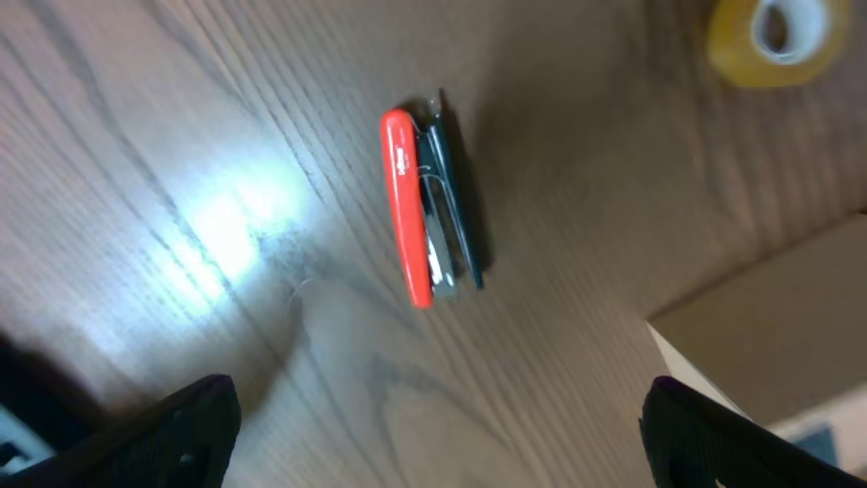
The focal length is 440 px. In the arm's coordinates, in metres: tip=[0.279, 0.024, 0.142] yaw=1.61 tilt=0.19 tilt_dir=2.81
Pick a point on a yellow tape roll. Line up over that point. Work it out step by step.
Yellow tape roll: pixel (775, 38)
Spot straight below the gripper: (417, 236)
Error right in the picture ≈ 0.183 m
Error up in the picture ≈ 0.100 m
Picture right, in the arm's axes = (cos(yaw), sin(yaw)) = (cos(1.61), sin(1.61)) = (-0.039, 0.999)
Picture up, in the arm's axes = (-sin(yaw), cos(yaw)) = (-0.999, -0.039)
Move = error right × picture right + error up × picture up = 0.183 × (-0.039, 0.999) + 0.100 × (-0.999, -0.039) = (-0.107, 0.179) m
New position = tip + move = (0.279, 0.024) + (-0.107, 0.179) = (0.172, 0.203) m
Length of the move = √((-0.107)² + 0.179²) = 0.209 m
Lined up already (within 0.02 m)? 0.209 ≥ 0.02, so no
